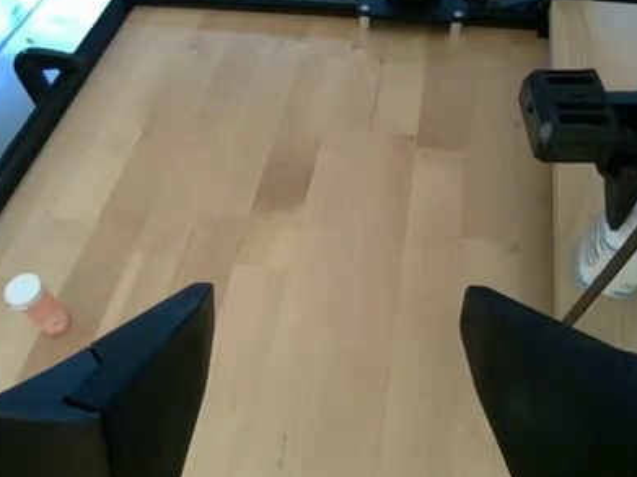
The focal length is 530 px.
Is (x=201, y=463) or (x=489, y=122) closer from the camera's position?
(x=201, y=463)

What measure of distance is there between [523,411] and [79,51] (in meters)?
0.646

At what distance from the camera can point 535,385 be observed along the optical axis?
8.2cm

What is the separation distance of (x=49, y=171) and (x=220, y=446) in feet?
1.088

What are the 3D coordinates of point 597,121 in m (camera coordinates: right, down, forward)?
(0.131, -0.056, 0.252)

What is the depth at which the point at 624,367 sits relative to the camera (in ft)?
0.240

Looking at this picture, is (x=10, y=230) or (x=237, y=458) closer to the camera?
(x=237, y=458)

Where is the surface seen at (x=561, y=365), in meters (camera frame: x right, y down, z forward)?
(0.034, 0.018, 0.075)

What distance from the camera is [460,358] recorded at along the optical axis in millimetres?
402

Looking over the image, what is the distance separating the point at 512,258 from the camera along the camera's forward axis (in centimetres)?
44.9

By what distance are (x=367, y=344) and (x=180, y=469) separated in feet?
1.085

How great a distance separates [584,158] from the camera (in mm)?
258

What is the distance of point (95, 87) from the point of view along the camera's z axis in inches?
23.23

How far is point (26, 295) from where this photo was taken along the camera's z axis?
37.1cm

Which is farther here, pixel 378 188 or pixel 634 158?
pixel 378 188

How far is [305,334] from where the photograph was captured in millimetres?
416

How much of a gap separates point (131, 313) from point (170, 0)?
0.448 metres

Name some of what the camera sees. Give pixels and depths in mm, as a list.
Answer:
- small pink bottle (36, 306): 381 mm
